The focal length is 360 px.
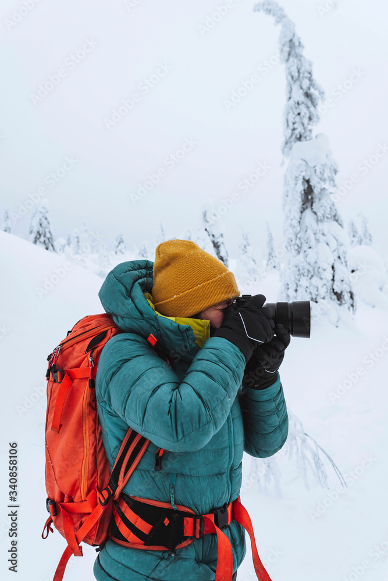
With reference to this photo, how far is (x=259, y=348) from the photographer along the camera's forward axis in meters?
1.61

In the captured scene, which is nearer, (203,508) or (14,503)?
(203,508)

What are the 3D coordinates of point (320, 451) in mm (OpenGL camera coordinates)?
(1891, -2408, -5352)

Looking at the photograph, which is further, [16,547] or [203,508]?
[16,547]

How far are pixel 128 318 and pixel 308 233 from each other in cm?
1076

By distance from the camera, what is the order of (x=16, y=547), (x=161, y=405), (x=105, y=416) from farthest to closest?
(x=16, y=547) > (x=105, y=416) > (x=161, y=405)

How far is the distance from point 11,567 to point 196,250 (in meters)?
3.27

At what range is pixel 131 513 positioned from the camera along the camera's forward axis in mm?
1453

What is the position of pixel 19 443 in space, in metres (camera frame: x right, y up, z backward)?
(-2.00, -1.75, -4.12)

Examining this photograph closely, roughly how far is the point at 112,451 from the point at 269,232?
171ft

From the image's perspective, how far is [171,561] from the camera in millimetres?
1409

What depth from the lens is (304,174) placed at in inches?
445

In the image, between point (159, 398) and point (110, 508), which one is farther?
point (110, 508)

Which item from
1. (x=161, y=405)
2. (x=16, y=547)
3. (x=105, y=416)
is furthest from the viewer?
(x=16, y=547)

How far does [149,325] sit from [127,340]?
0.11 m

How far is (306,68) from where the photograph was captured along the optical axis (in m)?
11.1

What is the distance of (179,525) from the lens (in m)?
1.43

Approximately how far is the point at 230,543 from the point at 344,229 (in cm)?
1152

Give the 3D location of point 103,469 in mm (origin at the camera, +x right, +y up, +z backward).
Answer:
(-394, -777, -1558)

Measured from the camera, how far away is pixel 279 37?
11133 millimetres

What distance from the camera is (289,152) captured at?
11625mm

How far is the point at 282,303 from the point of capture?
5.78ft

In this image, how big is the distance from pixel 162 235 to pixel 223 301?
3196cm
